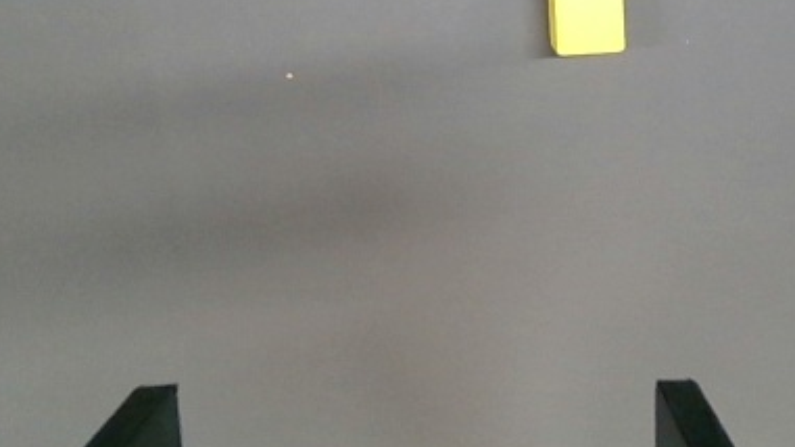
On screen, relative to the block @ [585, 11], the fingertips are lower.
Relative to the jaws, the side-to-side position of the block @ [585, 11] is 9.6cm to the right.
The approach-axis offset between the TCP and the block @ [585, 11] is 42.6cm.
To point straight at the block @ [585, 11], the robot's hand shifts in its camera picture up.
